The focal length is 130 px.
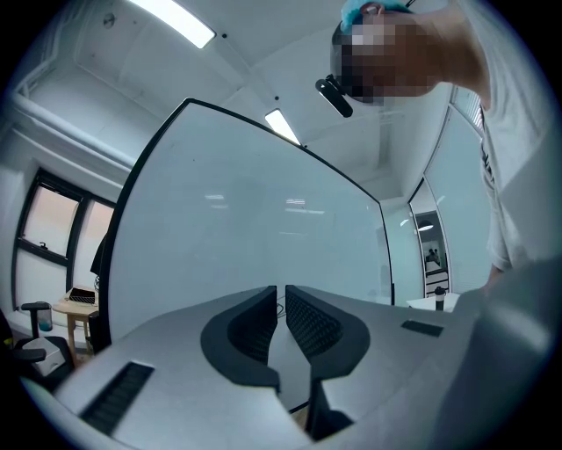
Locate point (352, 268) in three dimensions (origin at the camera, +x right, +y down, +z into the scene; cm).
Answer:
(27.1, 17.1, 45.4)

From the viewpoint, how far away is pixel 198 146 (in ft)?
0.839

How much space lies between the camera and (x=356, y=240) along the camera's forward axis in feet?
1.684

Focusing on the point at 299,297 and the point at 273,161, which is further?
the point at 273,161

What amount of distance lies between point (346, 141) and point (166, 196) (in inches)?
113.94

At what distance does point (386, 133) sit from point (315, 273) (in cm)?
305.2

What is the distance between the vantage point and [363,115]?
1621 mm

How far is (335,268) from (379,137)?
9.612 ft

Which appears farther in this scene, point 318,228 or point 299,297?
point 318,228

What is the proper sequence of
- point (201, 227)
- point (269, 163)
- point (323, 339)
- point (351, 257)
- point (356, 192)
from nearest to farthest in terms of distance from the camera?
point (323, 339)
point (201, 227)
point (269, 163)
point (351, 257)
point (356, 192)

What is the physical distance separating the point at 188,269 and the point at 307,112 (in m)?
2.453

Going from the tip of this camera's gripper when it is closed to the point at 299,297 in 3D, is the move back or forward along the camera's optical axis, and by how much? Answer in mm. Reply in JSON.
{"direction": "back", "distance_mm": 22}

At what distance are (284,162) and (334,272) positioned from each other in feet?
1.259

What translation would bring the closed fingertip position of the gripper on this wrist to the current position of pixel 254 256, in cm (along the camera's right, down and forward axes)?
(-6.4, 1.5, 16.0)

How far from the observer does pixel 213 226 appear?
24.1 centimetres

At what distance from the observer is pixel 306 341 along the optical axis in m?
0.078

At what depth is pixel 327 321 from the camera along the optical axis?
6.3 cm

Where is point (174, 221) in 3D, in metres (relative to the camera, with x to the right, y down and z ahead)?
(-0.192, -0.003, 0.202)

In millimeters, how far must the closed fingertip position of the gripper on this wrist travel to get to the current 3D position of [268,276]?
179

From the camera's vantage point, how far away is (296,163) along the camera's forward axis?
42.4 cm

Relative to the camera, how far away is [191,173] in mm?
237

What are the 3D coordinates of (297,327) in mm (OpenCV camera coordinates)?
(13, 84, 91)

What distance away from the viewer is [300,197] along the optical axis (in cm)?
39.2

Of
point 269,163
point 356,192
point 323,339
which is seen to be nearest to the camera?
point 323,339

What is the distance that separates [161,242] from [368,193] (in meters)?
0.982

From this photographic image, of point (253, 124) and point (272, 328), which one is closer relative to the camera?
point (272, 328)

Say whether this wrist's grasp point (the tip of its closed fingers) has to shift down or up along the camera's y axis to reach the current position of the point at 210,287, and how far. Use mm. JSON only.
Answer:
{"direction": "down", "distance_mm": 62}
